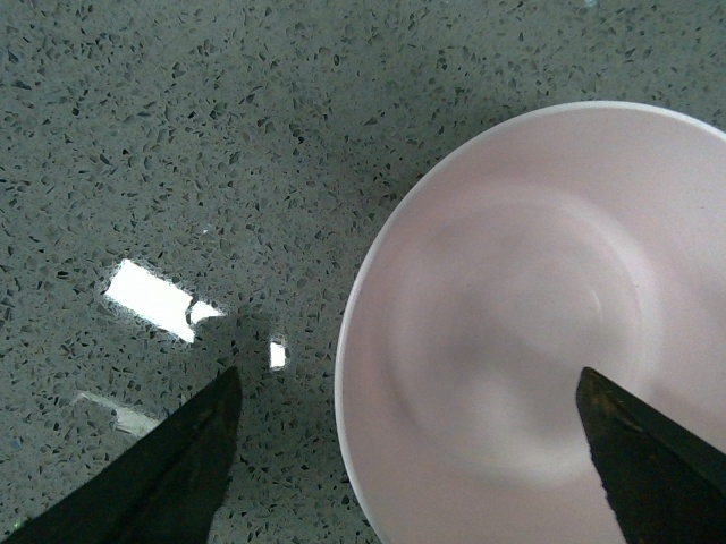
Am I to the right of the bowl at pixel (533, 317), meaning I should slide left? No
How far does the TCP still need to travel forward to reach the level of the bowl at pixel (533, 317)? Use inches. 1.4 in
